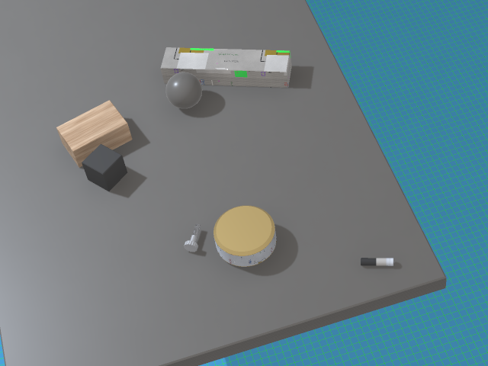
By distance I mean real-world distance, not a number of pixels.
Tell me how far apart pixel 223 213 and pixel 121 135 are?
232 millimetres

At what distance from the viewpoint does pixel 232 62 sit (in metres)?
1.577

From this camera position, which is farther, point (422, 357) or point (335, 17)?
point (335, 17)

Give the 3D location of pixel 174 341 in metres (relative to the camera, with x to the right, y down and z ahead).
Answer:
(-0.091, 0.209, 1.321)

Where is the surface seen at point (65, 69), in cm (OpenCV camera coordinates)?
(-29.4, -18.7, 166.1)

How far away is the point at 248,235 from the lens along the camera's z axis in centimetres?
137.1

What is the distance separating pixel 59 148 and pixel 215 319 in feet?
1.330

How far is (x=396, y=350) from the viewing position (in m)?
2.197

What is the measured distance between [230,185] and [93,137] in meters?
0.221

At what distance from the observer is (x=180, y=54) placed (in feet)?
5.252

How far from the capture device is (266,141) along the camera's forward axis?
4.979ft

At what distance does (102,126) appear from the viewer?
1518 mm

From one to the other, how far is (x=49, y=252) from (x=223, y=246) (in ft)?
0.849

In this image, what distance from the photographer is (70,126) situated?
1.526m

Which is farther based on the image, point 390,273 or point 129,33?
point 129,33

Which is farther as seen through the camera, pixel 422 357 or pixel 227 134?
pixel 422 357

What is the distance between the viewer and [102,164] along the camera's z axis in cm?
146.8
